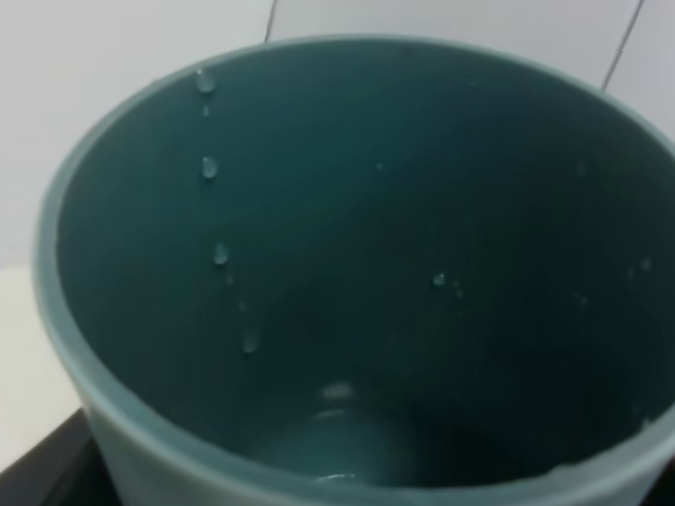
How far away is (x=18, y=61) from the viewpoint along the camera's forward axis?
55.1 centimetres

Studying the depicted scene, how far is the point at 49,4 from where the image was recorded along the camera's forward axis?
0.53 meters

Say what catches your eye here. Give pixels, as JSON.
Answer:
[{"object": "teal cup", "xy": [364, 304]}]

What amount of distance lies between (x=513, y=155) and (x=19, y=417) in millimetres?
507

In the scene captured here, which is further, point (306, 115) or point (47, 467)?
point (306, 115)

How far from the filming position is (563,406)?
12.0 centimetres

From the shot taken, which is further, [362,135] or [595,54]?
[595,54]

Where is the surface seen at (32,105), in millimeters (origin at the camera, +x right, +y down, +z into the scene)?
(-244, -118, 575)

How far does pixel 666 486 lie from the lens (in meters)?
0.09

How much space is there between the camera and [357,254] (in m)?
0.14

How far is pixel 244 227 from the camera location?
0.12m

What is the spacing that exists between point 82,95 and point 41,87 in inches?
1.20

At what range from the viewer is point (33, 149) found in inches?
23.52

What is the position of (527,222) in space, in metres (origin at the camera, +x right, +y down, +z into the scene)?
(0.031, -0.005, 0.117)

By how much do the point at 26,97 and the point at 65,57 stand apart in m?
0.05

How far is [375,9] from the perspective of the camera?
589 millimetres

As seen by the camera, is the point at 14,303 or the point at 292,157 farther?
the point at 14,303

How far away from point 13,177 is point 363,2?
1.074 ft
